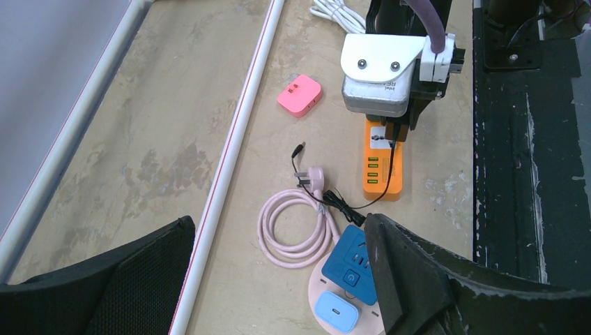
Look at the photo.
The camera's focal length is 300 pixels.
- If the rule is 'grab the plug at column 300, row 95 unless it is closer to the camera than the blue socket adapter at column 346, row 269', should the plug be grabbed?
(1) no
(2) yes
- 2
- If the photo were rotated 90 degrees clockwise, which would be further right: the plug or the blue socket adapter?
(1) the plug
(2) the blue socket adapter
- 1
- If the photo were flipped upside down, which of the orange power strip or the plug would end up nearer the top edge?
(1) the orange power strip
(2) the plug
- 1
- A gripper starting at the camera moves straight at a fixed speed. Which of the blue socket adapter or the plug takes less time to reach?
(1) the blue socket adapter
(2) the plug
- 1
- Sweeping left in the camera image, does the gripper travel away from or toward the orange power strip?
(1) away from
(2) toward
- 1
